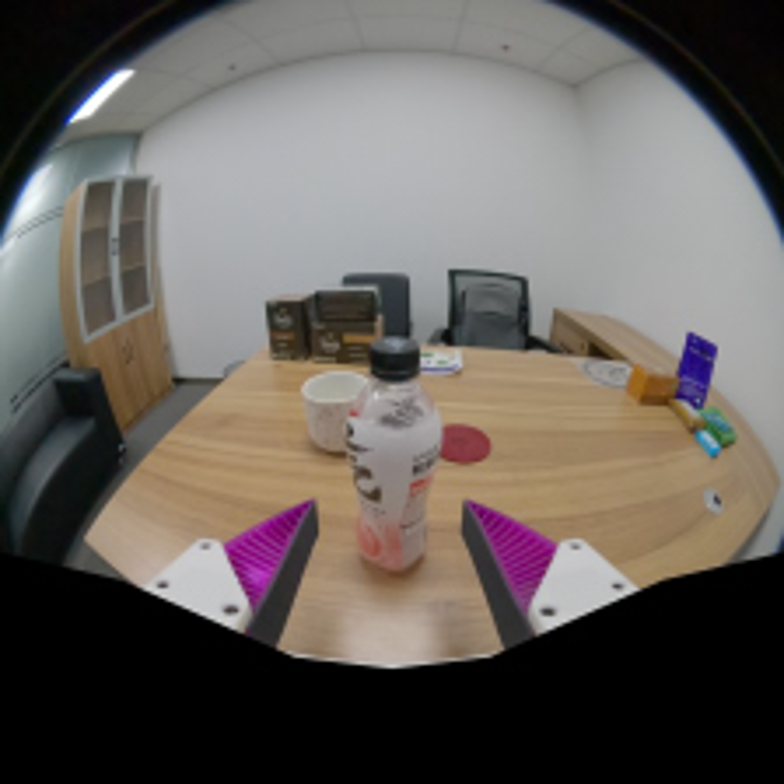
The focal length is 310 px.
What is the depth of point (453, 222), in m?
1.576
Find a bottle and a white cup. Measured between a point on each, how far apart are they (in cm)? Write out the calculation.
Bottle: at (393, 428), depth ≈ 17.8 cm
White cup: at (323, 418), depth ≈ 37.2 cm
Gap across the image ≈ 8.7 cm
Depth gap = 37.2 - 17.8 = 19.4 cm
Total distance = √(gap across the image² + depth gap²) = √(8.7² + 19.4²) = 21.3 cm
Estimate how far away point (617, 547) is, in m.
0.240
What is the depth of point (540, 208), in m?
1.458
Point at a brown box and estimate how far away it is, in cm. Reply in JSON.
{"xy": [288, 320], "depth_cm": 65.5}
